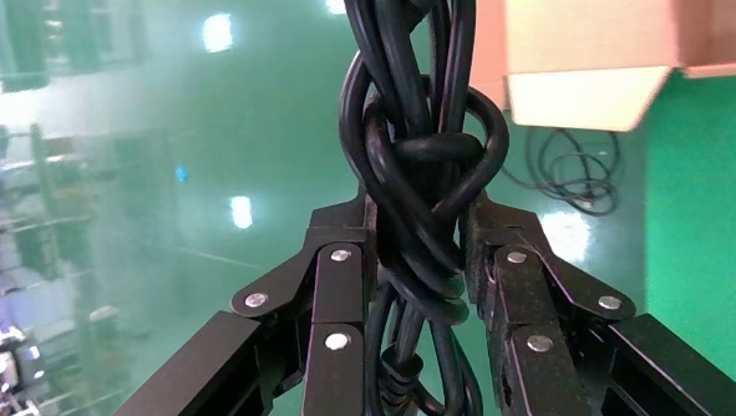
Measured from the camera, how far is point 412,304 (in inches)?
6.06

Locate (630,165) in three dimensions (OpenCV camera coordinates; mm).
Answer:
(217, -35, 436)

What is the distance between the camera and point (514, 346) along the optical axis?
98 mm

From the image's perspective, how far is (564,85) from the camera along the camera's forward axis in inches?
17.84

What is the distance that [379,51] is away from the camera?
13.5cm

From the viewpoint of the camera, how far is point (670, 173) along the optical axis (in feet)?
1.364

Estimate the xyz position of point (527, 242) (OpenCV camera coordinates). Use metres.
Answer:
(0.038, 0.008, 0.129)

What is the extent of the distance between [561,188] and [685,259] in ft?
0.379

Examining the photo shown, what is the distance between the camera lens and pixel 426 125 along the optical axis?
0.466 ft

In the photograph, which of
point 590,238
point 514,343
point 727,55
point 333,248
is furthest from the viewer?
point 590,238

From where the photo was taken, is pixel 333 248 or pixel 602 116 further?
pixel 602 116

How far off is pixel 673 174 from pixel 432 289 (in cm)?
35.0

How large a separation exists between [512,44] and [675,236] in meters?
0.214

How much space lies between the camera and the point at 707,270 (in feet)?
1.356

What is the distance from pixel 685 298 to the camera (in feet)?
1.409

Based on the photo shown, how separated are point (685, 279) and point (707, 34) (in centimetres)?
19.1

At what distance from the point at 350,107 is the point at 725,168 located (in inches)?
14.40

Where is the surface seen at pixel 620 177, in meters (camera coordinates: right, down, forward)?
(0.212, -0.026, 0.444)

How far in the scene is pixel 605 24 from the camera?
0.415 m

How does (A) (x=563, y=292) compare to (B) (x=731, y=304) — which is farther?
(B) (x=731, y=304)

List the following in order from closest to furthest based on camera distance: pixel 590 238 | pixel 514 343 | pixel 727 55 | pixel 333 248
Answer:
pixel 514 343 → pixel 333 248 → pixel 727 55 → pixel 590 238

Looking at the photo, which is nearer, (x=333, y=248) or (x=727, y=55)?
(x=333, y=248)

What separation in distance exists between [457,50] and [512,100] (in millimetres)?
377
